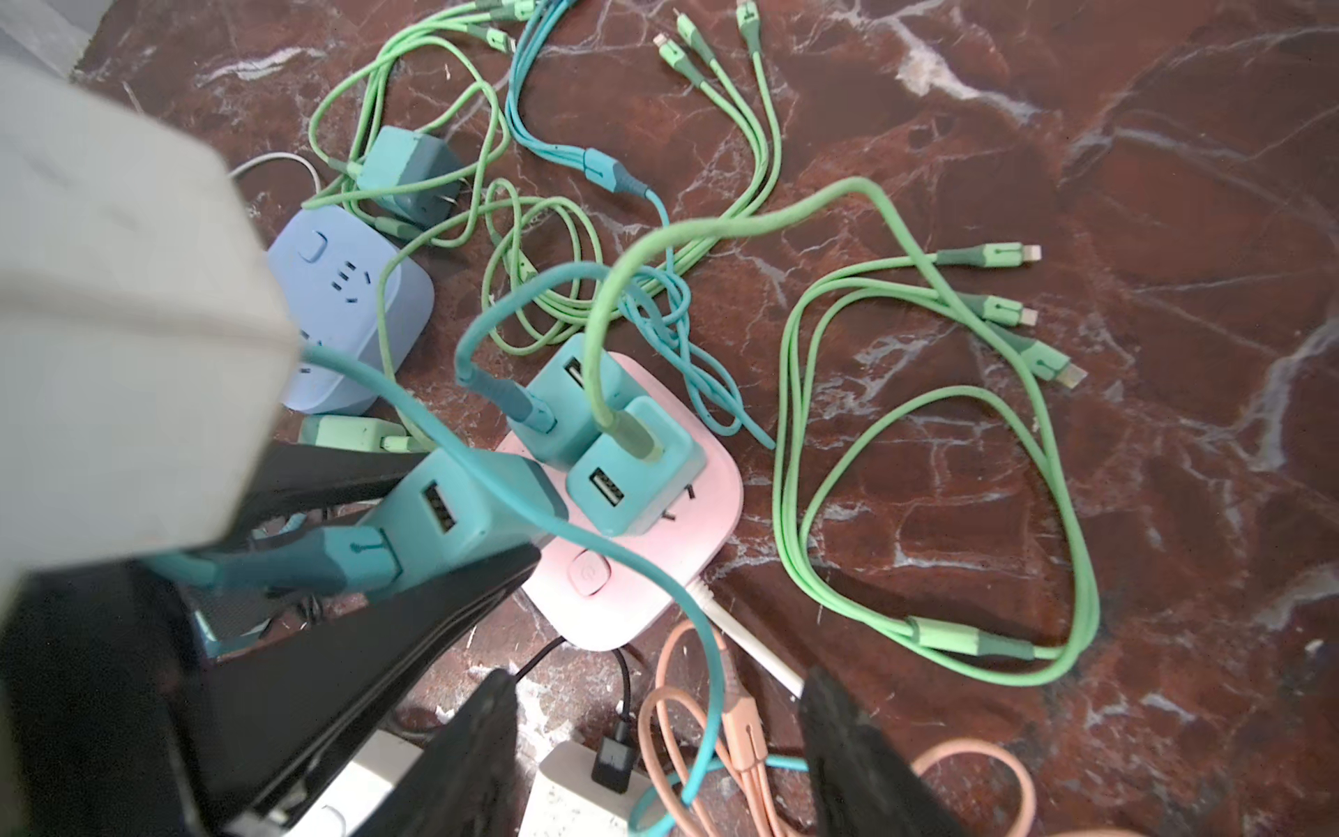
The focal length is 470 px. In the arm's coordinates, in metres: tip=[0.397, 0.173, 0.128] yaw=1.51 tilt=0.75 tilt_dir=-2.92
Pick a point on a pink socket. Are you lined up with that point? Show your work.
Pink socket: at (621, 600)
Spot straight below the gripper: (696, 633)
Offset right in the picture ≈ -0.033 m
Offset up in the picture ≈ 0.007 m
Picture right, in the arm's axes = (cos(yaw), sin(yaw)) = (cos(1.51), sin(1.51)) = (0.061, 0.998)
Picture up, in the arm's axes = (-sin(yaw), cos(yaw)) = (-0.998, 0.061)
Move = offset right × picture right + offset up × picture up = -0.033 × (0.061, 0.998) + 0.007 × (-0.998, 0.061) = (-0.009, -0.033) m
Goal = tip + move = (0.397, 0.173) + (-0.009, -0.033) = (0.388, 0.140) m
Length of the move = √((-0.009)² + (-0.033)²) = 0.034 m
Lined up (within 0.02 m)? 0.034 ≥ 0.02, so no
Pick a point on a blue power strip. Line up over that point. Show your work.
Blue power strip: at (346, 305)
Spot straight below the gripper: (696, 633)
Offset right in the picture ≈ -0.184 m
Offset up in the picture ≈ 0.143 m
Picture right, in the arm's axes = (cos(yaw), sin(yaw)) = (cos(1.51), sin(1.51)) = (0.061, 0.998)
Picture up, in the arm's axes = (-sin(yaw), cos(yaw)) = (-0.998, 0.061)
Move = offset right × picture right + offset up × picture up = -0.184 × (0.061, 0.998) + 0.143 × (-0.998, 0.061) = (-0.154, -0.175) m
Goal = tip + move = (0.397, 0.173) + (-0.154, -0.175) = (0.243, -0.002) m
Length of the move = √((-0.154)² + (-0.175)²) = 0.233 m
Already lined up (within 0.02 m)? 0.233 ≥ 0.02, so no
